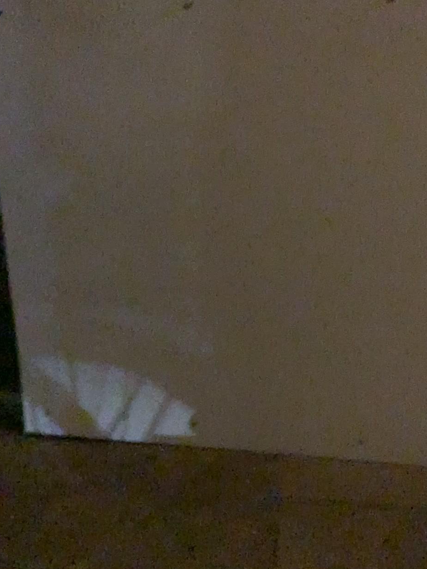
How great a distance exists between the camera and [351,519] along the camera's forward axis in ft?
5.52

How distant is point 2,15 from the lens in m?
1.54

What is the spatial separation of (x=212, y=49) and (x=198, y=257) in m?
0.47

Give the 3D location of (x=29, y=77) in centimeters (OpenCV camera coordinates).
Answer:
(-40, -45, 159)

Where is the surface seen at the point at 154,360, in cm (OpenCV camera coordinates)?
(-15, 19, 187)

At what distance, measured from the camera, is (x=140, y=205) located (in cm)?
168

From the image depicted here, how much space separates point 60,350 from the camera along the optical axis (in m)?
1.90

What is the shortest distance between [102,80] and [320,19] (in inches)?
18.7

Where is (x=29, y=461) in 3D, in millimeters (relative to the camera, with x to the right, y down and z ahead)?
(-457, 439, 1895)

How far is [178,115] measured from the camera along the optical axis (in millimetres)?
1579

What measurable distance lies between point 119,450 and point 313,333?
585 millimetres

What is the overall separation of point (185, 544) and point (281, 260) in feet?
2.14

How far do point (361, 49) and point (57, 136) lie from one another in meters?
0.69

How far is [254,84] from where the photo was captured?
153 centimetres

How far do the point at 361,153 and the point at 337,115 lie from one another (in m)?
0.10

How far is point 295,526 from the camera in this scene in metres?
1.67

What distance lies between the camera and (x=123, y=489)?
179 centimetres

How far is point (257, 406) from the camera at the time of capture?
1.88m
